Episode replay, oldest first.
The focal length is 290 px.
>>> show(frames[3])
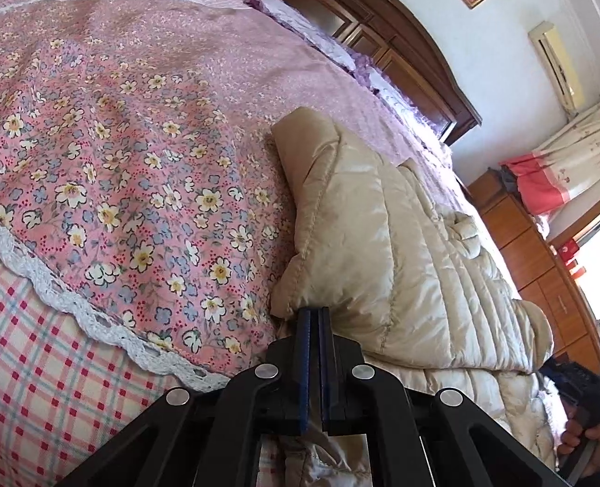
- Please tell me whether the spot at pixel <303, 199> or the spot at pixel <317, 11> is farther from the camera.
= spot at pixel <317, 11>
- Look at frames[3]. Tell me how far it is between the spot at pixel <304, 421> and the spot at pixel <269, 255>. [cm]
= 9.1
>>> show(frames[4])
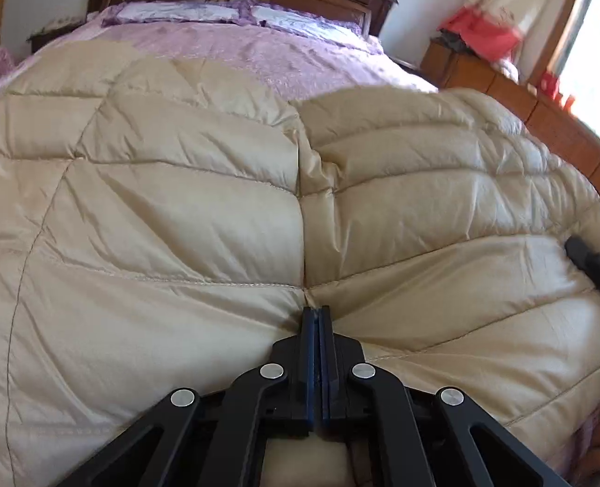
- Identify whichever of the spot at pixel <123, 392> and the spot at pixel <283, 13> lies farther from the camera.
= spot at pixel <283, 13>
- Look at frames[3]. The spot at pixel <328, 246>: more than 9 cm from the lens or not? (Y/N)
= Y
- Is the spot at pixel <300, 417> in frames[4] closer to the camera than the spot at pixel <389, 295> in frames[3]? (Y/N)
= Y
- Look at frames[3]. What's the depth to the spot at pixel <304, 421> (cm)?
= 6.8
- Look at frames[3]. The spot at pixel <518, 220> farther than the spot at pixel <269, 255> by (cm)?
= 156.9
